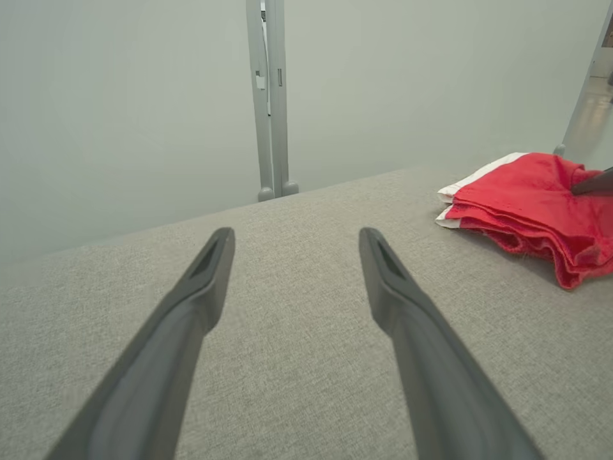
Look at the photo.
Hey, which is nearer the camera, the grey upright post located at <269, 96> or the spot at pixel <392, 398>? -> In the depth comparison of the grey upright post located at <269, 96> and the spot at pixel <392, 398>, the closer one is the spot at pixel <392, 398>.
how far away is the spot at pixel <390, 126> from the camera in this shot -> The spot at pixel <390, 126> lies at roughly 861 mm from the camera.
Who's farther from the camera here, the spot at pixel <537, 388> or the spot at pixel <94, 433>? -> Measured from the camera, the farther of the spot at pixel <537, 388> and the spot at pixel <94, 433> is the spot at pixel <537, 388>.
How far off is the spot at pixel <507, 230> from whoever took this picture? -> Looking through the camera, the spot at pixel <507, 230> is about 300 mm away.
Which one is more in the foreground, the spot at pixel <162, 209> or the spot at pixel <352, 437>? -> Out of the spot at pixel <162, 209> and the spot at pixel <352, 437>, closest to the camera is the spot at pixel <352, 437>.
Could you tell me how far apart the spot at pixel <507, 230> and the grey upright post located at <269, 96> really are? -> The 3D distance between the spot at pixel <507, 230> and the grey upright post located at <269, 96> comes to 541 mm.
